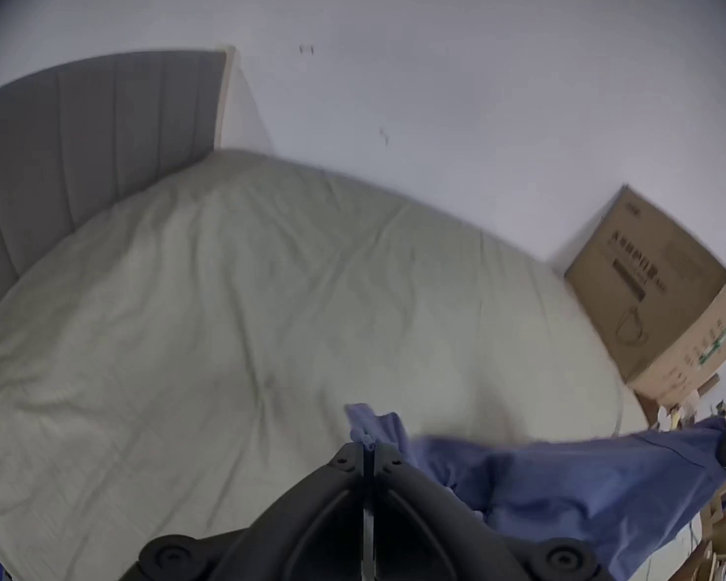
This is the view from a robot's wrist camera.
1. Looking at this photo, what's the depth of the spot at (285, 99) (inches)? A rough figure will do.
About 31 in from the camera.
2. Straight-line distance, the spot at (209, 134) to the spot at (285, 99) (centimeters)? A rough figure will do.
Somewhere around 28 cm.
